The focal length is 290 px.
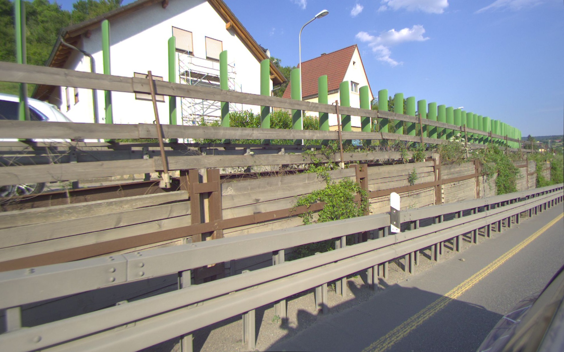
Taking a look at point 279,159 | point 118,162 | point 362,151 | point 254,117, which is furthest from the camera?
point 254,117

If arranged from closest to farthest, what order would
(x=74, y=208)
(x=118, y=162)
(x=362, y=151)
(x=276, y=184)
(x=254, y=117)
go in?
(x=74, y=208), (x=118, y=162), (x=276, y=184), (x=362, y=151), (x=254, y=117)

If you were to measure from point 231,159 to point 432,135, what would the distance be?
268 inches

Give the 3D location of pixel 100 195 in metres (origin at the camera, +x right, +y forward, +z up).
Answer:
(-1.74, 2.85, -0.22)

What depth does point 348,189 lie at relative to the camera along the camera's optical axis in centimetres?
461

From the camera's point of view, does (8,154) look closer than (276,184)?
Yes

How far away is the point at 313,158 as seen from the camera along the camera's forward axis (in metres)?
4.63

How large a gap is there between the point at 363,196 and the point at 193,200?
3.01m

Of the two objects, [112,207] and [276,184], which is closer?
[112,207]

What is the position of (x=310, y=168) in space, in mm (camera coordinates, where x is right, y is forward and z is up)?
(499, 4446, 67)

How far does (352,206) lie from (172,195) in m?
2.70

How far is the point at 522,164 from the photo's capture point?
1373 centimetres

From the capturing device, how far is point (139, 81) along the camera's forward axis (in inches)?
117

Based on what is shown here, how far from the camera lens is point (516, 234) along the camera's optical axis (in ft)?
23.4

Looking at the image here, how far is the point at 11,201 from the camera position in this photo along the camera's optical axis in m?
2.40

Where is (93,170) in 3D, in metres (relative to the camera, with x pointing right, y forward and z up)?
(-1.71, 2.70, 0.02)

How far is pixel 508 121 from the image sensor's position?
1436 cm

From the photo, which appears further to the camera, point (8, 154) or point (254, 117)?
point (254, 117)

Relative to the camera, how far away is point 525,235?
700 cm

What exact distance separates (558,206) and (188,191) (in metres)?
16.3

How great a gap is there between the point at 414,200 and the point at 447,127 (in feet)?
11.9

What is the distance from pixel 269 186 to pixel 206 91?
53.9 inches

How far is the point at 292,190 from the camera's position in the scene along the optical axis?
406cm
